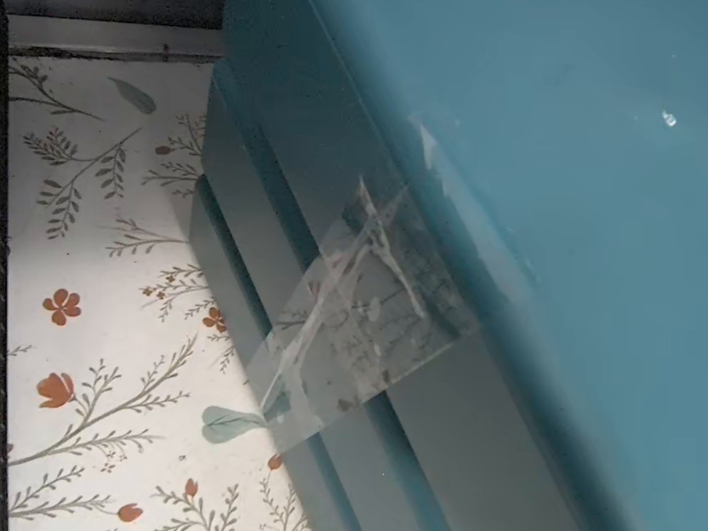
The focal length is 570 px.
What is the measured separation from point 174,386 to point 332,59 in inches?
8.43

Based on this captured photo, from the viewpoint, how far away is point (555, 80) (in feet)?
0.492

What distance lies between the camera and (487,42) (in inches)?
5.77

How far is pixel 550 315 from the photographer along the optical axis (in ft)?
0.391

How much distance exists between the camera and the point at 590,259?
12.9cm

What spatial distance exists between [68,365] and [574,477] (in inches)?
10.30

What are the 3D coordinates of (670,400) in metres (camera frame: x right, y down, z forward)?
(0.071, 0.028, 0.120)

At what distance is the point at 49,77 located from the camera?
0.353m

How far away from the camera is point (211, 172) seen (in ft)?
0.827

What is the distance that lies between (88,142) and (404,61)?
265mm

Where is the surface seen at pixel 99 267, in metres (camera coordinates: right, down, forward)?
(-0.132, 0.001, 0.320)

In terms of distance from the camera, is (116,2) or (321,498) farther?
(116,2)

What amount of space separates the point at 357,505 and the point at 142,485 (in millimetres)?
123

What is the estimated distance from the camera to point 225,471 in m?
0.299

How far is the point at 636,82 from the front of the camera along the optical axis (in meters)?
0.162

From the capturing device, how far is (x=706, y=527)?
11.0 cm

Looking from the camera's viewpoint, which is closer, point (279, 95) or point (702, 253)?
point (702, 253)

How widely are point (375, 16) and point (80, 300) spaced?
237mm

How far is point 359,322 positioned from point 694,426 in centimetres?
9.2

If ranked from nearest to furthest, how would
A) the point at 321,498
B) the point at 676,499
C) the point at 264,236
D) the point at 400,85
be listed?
the point at 676,499, the point at 400,85, the point at 264,236, the point at 321,498

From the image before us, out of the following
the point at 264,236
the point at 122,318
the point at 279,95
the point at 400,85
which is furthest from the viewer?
the point at 122,318

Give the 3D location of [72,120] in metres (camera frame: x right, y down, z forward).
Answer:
(-0.157, -0.077, 0.347)
